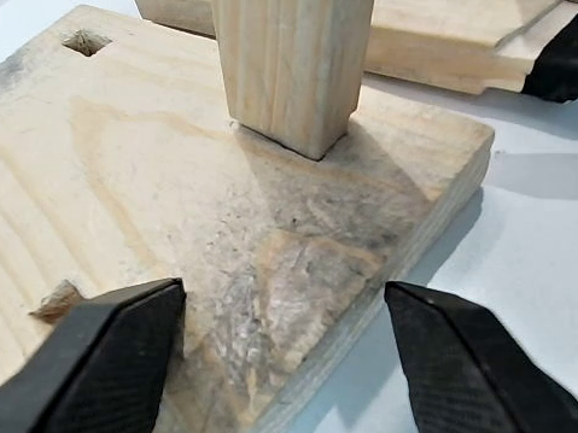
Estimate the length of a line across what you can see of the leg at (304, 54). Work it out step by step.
Actual span ≈ 4.2 cm
Edges: (220, 54), (365, 54)
Span in pixels = 365 - 220 = 145 px
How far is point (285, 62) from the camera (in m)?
0.099
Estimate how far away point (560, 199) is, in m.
0.130
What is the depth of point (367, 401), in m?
0.108
